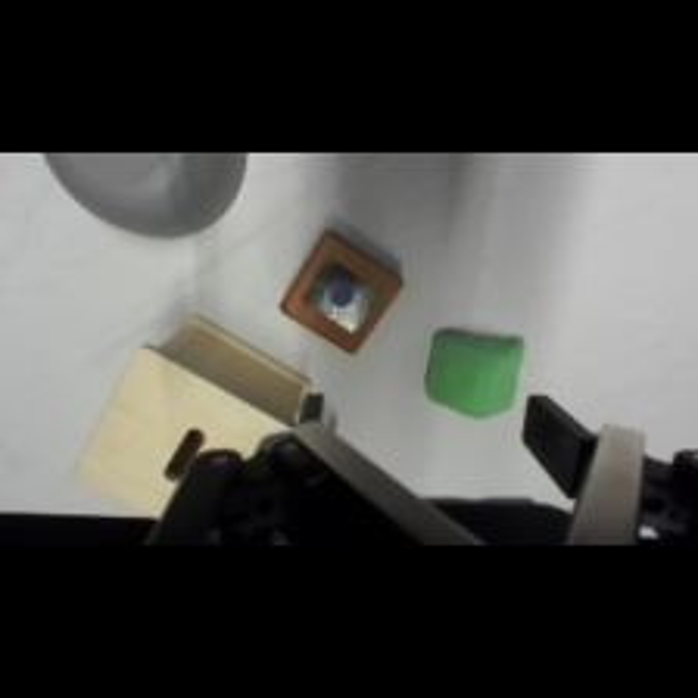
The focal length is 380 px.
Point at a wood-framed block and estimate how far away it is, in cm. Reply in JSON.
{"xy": [341, 294], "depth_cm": 36.0}
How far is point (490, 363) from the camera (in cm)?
37.7
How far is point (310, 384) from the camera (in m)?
0.429
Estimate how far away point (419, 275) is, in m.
0.393
